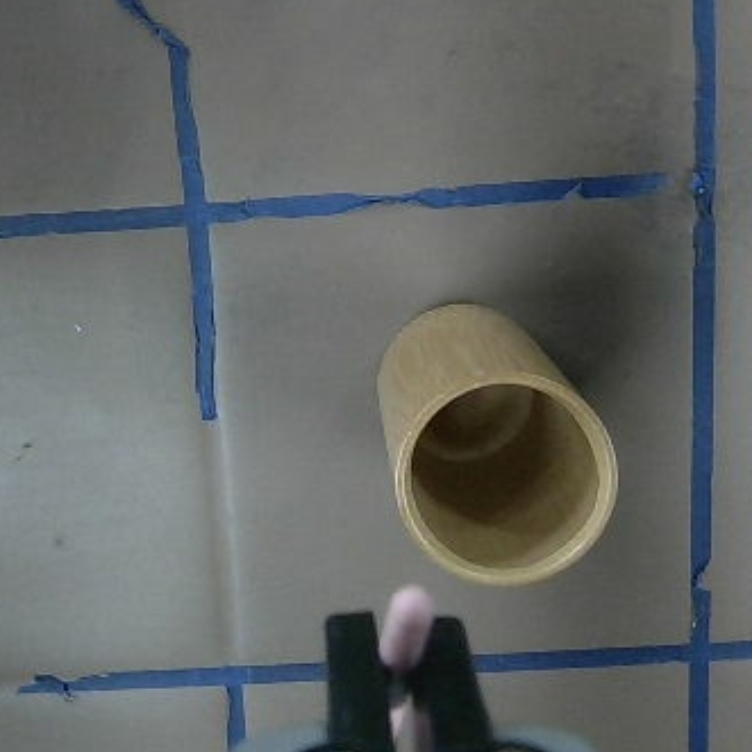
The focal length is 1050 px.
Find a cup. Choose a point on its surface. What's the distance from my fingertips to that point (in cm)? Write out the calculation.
Where the fingertips would meet: pixel (396, 689), depth ≈ 16.0 cm
Cup: pixel (500, 455), depth ≈ 50.1 cm
Ahead = object depth − fingertip depth = 50.1 − 16.0 = 34.1 cm
Right of the fingertips ≈ 7.3 cm
Down from the fingertips ≈ 1.7 cm
Total distance = √(ahead² + right² + down²) = √(34.1² + 7.3² + 1.7²) = 34.9 cm
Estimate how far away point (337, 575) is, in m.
0.53
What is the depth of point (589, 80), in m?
0.48
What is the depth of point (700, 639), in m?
0.53
